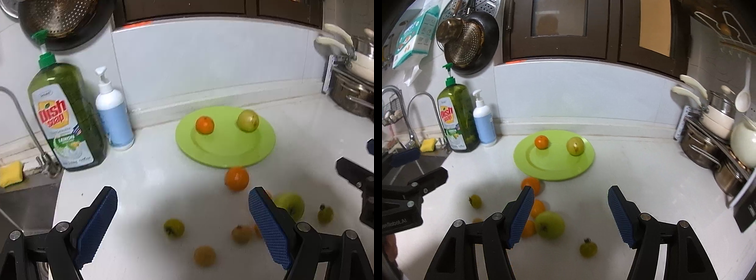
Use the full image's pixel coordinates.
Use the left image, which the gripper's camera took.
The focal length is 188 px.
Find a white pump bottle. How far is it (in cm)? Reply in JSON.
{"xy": [114, 114], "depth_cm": 35.0}
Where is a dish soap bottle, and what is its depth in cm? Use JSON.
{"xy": [69, 118], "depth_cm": 29.0}
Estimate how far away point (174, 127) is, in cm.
46.8
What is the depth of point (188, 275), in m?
0.195
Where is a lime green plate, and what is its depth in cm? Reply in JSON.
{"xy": [225, 156], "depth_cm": 36.2}
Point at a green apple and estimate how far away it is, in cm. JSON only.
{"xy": [292, 204], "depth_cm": 21.6}
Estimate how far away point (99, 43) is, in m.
0.340
